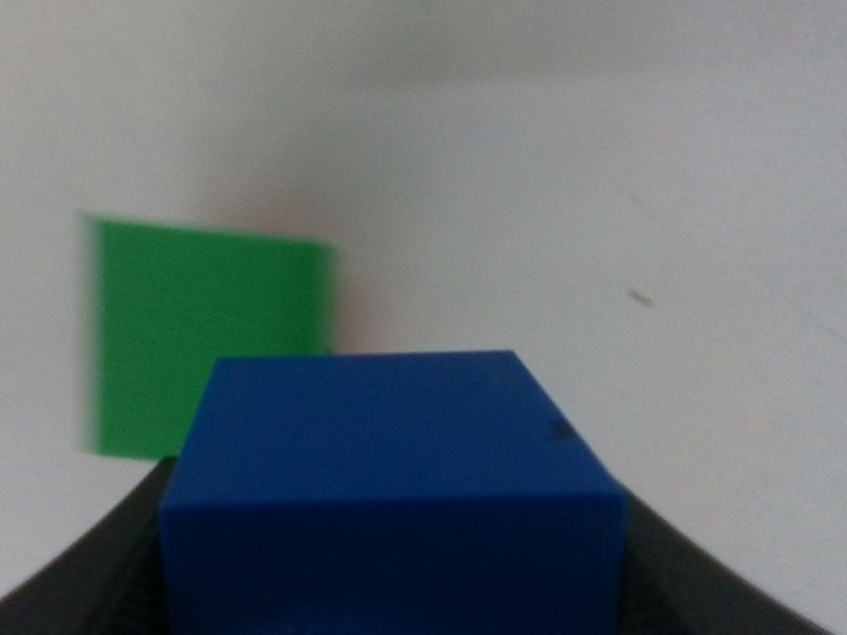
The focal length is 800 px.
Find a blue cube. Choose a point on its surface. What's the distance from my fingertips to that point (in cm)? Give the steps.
Where the fingertips would meet: at (369, 536), depth ≈ 11.9 cm
Blue cube: at (396, 501), depth ≈ 9.7 cm
Forward = object depth - fingertip depth = 9.7 - 11.9 = -2.2 cm
Right of the fingertips ≈ 0.2 cm
Down from the fingertips ≈ -1.0 cm
Distance = sqrt(forward^2 + right^2 + down^2) = sqrt((-2.2)^2 + 0.2^2 + (-1.0)^2) = 2.4 cm
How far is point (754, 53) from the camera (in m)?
0.260
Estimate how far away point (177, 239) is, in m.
0.167
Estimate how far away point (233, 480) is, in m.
0.102
